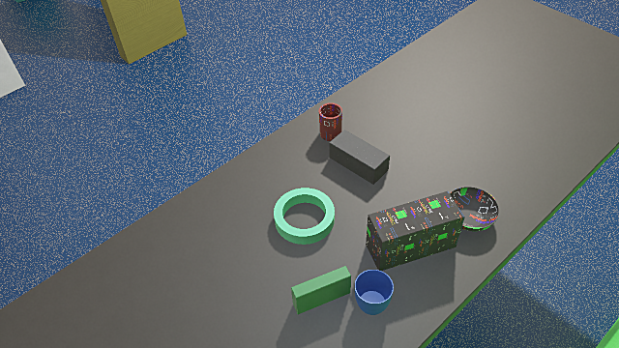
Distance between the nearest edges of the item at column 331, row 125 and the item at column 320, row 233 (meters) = 0.146
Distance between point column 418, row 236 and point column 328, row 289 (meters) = 0.162
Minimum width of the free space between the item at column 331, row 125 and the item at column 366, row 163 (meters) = 0.019
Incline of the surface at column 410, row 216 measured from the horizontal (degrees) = 0
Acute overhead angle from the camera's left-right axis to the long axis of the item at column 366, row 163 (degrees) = 42
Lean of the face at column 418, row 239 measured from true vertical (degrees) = 0
